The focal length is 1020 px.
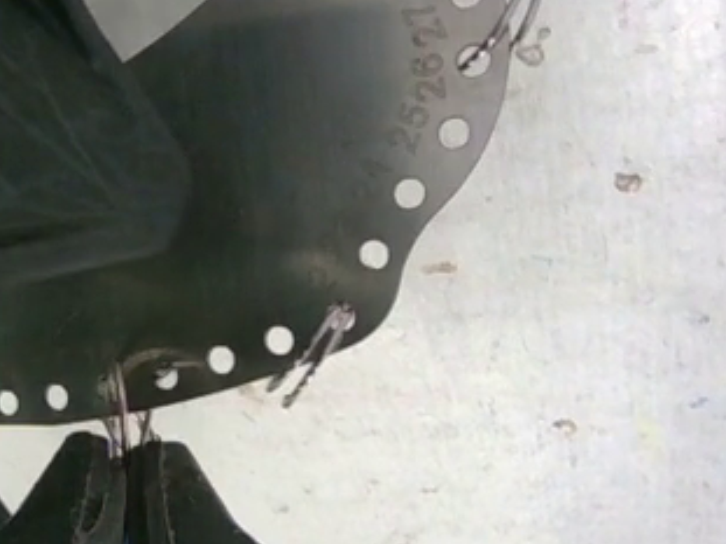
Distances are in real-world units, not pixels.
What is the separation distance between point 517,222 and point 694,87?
1.70 inches

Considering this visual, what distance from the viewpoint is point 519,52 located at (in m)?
0.199

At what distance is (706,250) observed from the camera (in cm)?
23.1

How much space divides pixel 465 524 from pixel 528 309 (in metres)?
0.088

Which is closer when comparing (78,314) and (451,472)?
(78,314)

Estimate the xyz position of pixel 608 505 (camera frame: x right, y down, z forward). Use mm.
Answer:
(65, 64, 294)

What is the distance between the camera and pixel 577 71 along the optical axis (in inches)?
7.95

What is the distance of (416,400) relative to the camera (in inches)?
10.58

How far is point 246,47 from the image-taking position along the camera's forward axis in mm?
157

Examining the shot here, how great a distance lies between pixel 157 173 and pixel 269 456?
7.30 inches

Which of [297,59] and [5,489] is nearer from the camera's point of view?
[297,59]

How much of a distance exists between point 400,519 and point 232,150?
0.580ft

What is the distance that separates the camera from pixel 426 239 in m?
0.231

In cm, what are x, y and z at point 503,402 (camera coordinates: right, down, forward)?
(3.4, 3.3, 26.8)

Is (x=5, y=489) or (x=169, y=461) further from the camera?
(x=5, y=489)

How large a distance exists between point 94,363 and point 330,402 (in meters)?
0.115

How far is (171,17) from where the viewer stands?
19.6 centimetres

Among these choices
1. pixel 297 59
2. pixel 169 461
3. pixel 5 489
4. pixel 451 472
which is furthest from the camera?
pixel 5 489

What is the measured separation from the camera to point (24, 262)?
9.4cm

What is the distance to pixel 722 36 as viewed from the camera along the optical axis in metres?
0.197

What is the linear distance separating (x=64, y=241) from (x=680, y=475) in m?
0.221

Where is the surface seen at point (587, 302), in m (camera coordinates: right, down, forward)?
(0.048, 0.007, 0.243)

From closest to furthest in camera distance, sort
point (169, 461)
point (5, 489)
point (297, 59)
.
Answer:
point (169, 461) < point (297, 59) < point (5, 489)
